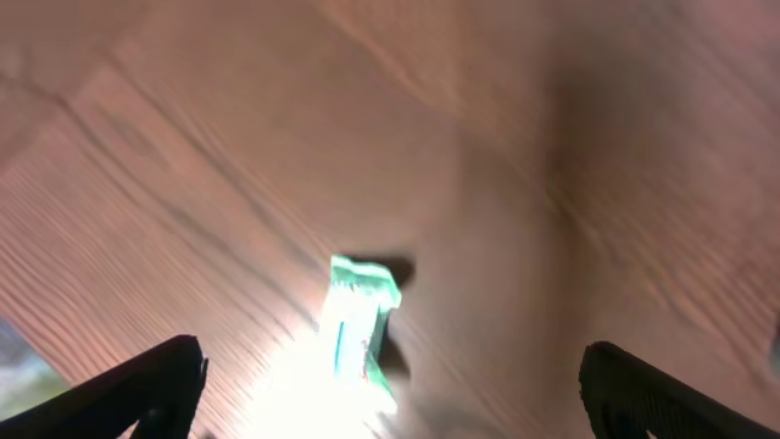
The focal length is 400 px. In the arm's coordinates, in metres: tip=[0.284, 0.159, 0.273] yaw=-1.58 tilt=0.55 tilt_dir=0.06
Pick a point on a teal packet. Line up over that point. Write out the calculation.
Teal packet: at (363, 293)
Where the gripper would land: (403, 284)
Error right in the picture ≈ -0.034 m
Error up in the picture ≈ -0.005 m
Picture right, in the arm's axes = (cos(yaw), sin(yaw)) = (cos(-1.58), sin(-1.58)) = (-0.009, -1.000)
Picture up, in the arm's axes = (-sin(yaw), cos(yaw)) = (1.000, -0.009)
Move = error right · picture right + error up · picture up = -0.034 · (-0.009, -1.000) + (-0.005) · (1.000, -0.009) = (-0.005, 0.034) m
New position = tip + move = (0.284, 0.159) + (-0.005, 0.034) = (0.279, 0.193) m
Length of the move = √((-0.005)² + 0.034²) = 0.034 m
Already lined up (within 0.02 m)? 0.034 ≥ 0.02, so no
